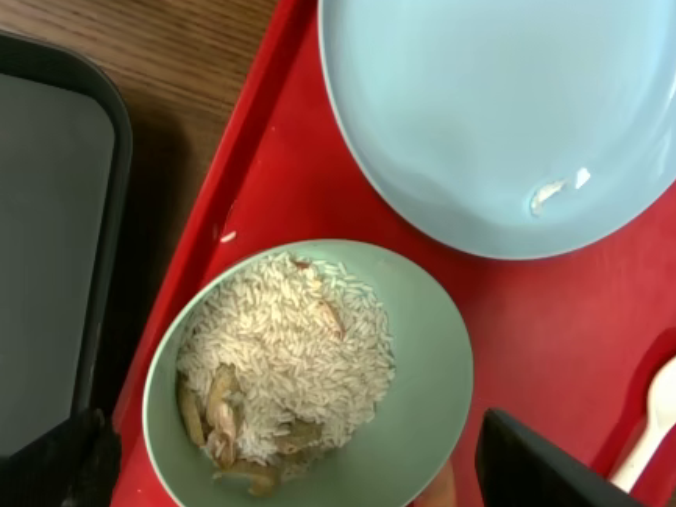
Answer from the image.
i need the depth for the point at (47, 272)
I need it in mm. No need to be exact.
Somewhere near 183 millimetres.
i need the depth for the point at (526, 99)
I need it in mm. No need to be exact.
Somewhere near 222 millimetres.
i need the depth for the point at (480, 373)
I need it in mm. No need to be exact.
Somewhere near 253 millimetres.
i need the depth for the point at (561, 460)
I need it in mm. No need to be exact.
Somewhere near 73 millimetres.
